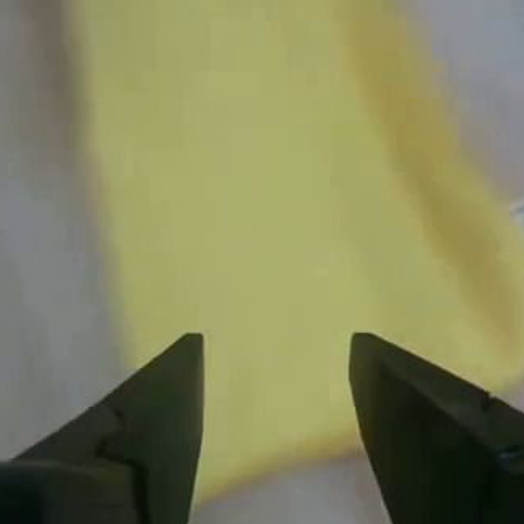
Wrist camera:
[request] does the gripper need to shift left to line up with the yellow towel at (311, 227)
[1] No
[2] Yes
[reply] 1
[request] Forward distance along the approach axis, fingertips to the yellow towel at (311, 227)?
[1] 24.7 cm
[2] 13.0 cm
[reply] 2
